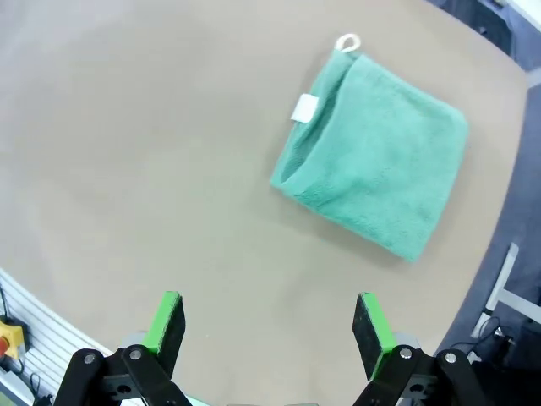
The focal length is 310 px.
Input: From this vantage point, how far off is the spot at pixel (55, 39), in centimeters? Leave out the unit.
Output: 31.6
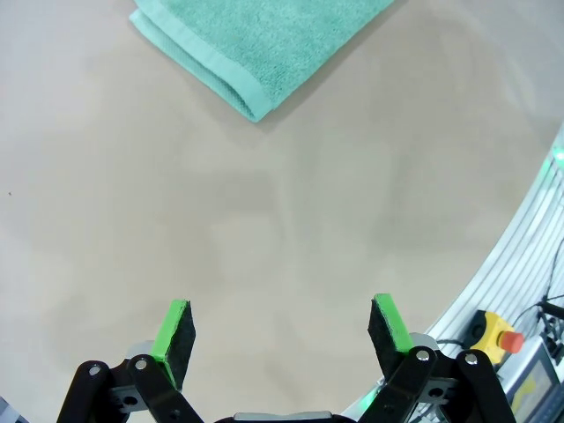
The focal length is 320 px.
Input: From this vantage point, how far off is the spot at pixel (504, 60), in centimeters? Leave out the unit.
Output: 29.9
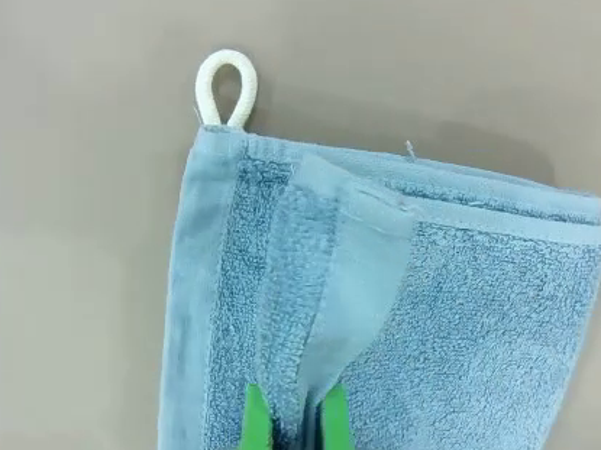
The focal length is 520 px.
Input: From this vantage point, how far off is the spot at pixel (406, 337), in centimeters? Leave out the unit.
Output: 17.8
